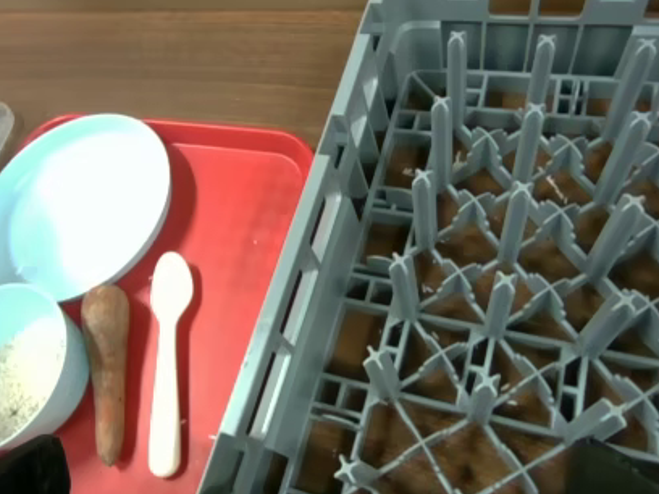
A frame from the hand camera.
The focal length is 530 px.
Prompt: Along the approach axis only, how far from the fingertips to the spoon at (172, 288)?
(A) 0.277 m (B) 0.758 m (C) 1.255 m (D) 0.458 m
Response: A

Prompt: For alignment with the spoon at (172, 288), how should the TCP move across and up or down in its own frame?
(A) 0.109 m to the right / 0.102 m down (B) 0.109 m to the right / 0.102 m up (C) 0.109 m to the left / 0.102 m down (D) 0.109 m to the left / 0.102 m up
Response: C

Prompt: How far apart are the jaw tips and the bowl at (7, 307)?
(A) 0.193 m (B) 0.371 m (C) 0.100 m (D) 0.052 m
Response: B

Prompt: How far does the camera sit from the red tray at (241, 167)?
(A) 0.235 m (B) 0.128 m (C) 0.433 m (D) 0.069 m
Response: C

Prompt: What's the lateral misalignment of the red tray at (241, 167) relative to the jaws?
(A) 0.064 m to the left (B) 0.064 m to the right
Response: A

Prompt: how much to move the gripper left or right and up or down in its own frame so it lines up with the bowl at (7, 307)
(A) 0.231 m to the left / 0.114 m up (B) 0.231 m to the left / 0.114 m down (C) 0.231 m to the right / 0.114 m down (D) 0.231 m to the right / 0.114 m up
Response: B

